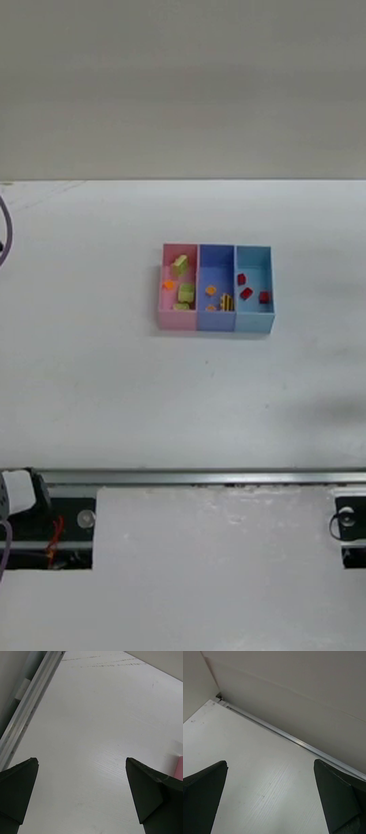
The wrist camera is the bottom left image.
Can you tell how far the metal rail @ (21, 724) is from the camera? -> ~0.392 m
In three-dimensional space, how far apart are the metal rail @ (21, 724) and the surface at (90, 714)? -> ~0.191 m
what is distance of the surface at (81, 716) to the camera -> ~0.422 m
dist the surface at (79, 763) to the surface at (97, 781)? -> ~0.071 m
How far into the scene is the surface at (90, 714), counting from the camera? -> ~0.428 m
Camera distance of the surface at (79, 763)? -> ~0.399 m
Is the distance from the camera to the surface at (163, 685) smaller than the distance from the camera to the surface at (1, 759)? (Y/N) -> N
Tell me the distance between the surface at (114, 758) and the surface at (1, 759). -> ~0.299 m
